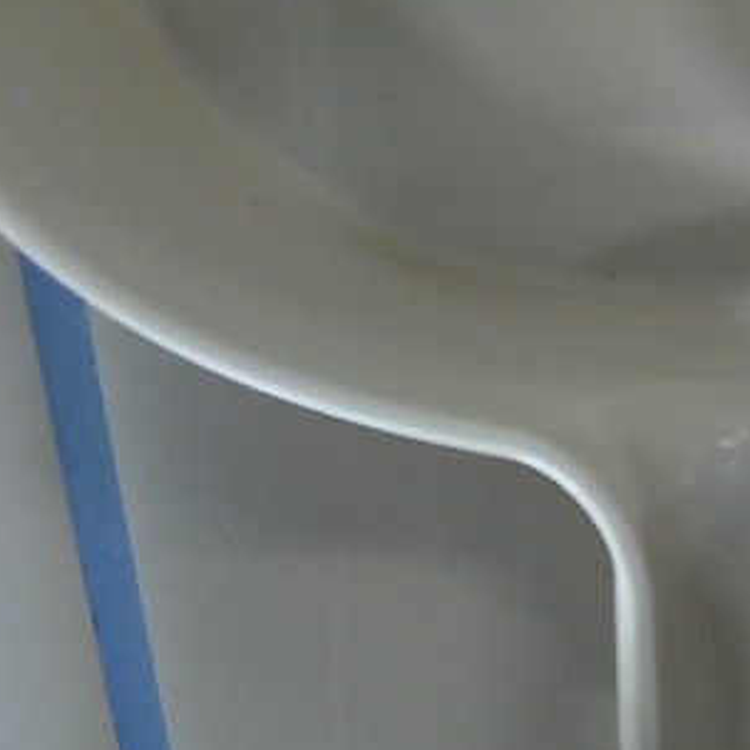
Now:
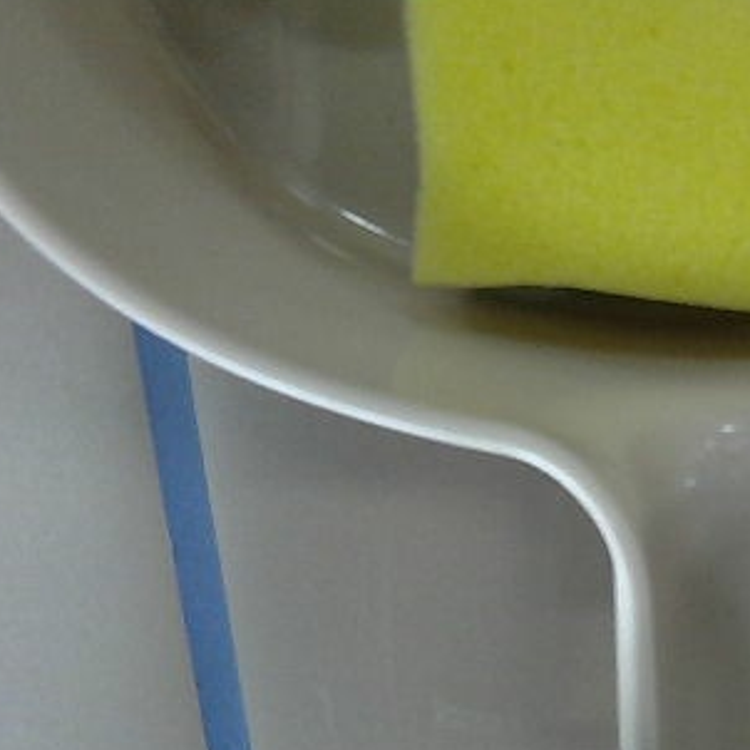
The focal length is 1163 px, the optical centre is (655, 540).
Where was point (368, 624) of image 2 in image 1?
[317, 699]
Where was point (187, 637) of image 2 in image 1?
[112, 713]
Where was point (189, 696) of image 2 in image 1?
out of view
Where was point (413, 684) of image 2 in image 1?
out of view
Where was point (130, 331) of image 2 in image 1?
[39, 373]
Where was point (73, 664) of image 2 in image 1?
out of view
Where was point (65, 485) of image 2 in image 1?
out of view
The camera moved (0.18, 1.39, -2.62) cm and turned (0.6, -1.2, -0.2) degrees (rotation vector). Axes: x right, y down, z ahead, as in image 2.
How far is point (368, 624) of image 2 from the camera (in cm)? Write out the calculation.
Same point in image 1: (317, 699)
Lens distortion: small
Without the rotation = (317, 699) rotated by (-0.6, 1.2, 0.2) degrees = (342, 709)
Disparity in y = 709 - 624 = 85 px
Pixels from centre = 709 - 540 = 169 px
Depth = (focal length * move down - pixels from centre * move ahead) / disparity = (1163 * 1.39 - 169 * (-2.62)) / 85 = (1616.57 - (-442.78)) / 85 = 2059.35 / 85 = 24.2 cm
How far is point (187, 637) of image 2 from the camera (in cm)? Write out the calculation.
Same point in image 1: (112, 713)
Lens distortion: small
Without the rotation = (112, 713) rotated by (-0.6, 1.2, 0.2) degrees = (140, 722)
Disparity in y = 722 - 637 = 85 px
Pixels from centre = 722 - 540 = 182 px
Depth = (focal length * move down - pixels from centre * move ahead) / disparity = (1163 * 1.39 - 182 * (-2.62)) / 85 = (1616.57 - (-476.84)) / 85 = 2093.41 / 85 = 24.6 cm
